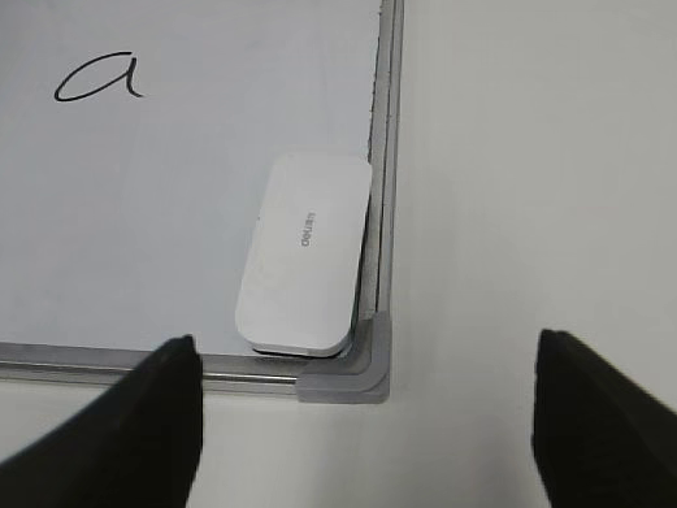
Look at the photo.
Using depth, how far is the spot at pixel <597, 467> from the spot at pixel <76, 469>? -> 2.8 inches.
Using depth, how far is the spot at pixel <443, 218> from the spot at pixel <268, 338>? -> 5.5 inches.
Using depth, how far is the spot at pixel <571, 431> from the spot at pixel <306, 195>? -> 11.0 inches.
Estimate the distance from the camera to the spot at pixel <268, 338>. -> 12.4 inches.
